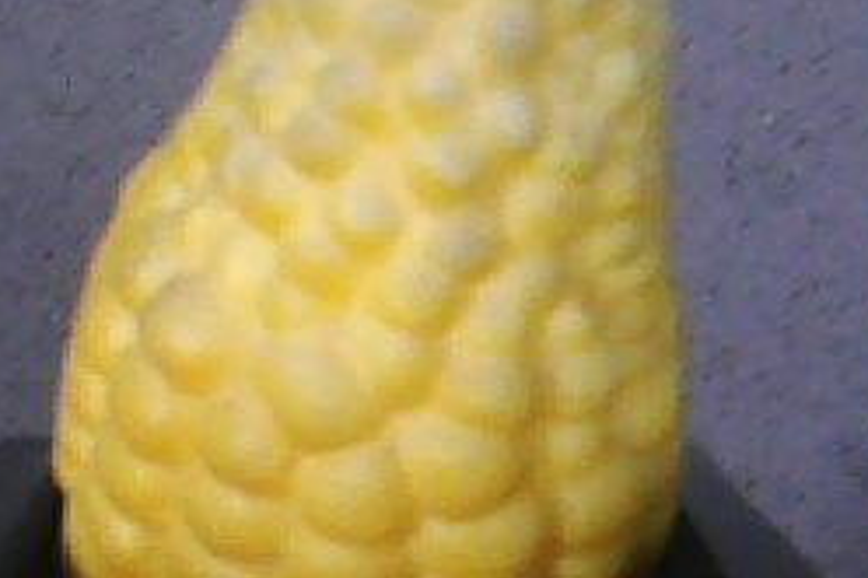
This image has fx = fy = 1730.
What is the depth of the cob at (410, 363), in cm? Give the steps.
Actual size: about 3.6 cm
Edges: (71, 336), (681, 386)
Size in pixels = sqrt((681 - 71)^2 + (386 - 336)^2) = 612 px
Depth = focal length * actual size / size in pixels = 1730 * 3.6 / 612 = 10.2 cm
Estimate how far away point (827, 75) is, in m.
0.539
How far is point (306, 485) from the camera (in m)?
0.094
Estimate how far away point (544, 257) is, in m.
0.093
